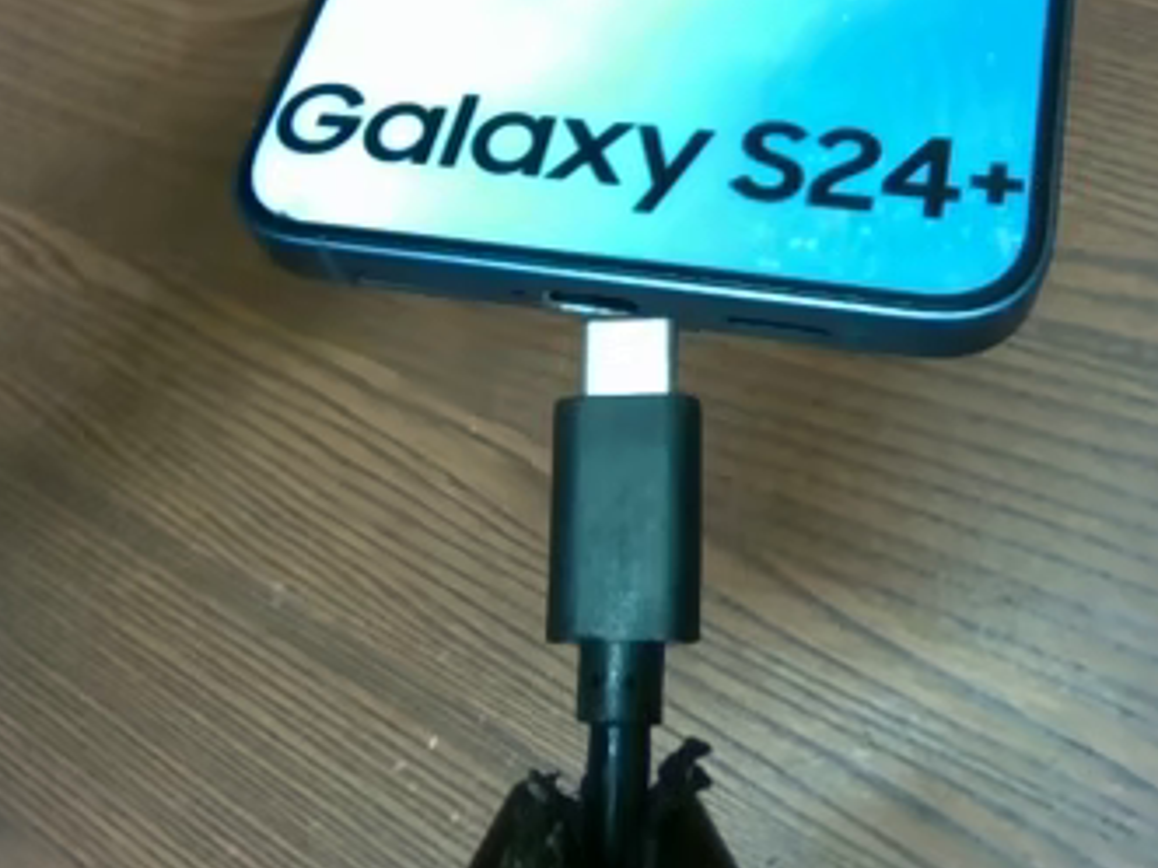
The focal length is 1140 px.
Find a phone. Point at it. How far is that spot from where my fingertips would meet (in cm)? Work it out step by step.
Where the fingertips would meet: at (631, 846), depth ≈ 9.5 cm
Phone: at (669, 89), depth ≈ 10.5 cm
Ahead = object depth - fingertip depth = 10.5 - 9.5 = 1.0 cm
Right of the fingertips ≈ 0.4 cm
Down from the fingertips ≈ -6.6 cm
Distance = √(ahead² + right² + down²) = √(1.0² + 0.4² + (-6.6)²) = 6.7 cm
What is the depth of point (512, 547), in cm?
31.6
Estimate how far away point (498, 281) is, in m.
0.103
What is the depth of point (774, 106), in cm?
10.3
